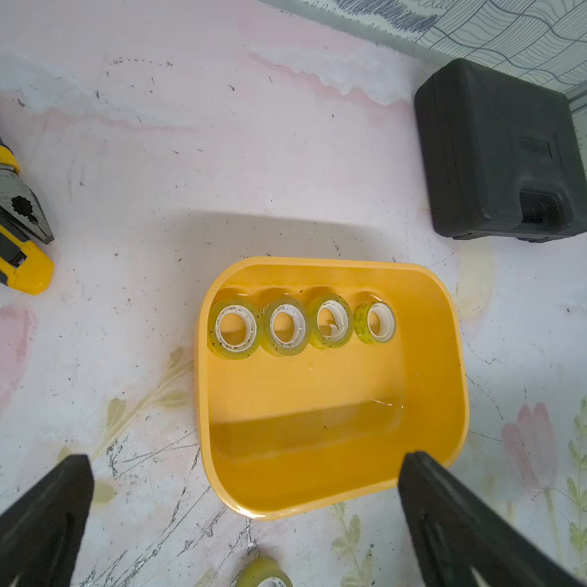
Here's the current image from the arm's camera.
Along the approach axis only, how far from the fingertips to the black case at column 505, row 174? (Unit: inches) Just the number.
12.6
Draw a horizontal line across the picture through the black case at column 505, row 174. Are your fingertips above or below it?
below
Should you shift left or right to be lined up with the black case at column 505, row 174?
right
